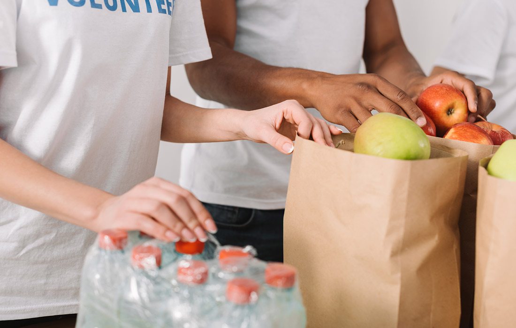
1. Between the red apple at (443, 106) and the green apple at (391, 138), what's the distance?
Roughly 31.5 centimetres
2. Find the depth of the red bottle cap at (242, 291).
Roughly 72.0 centimetres
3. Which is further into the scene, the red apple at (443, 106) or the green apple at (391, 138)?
The red apple
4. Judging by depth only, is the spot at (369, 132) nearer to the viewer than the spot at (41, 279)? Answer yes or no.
Yes
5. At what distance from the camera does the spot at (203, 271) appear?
Roughly 74.5 centimetres
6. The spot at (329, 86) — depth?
Roughly 114.5 centimetres
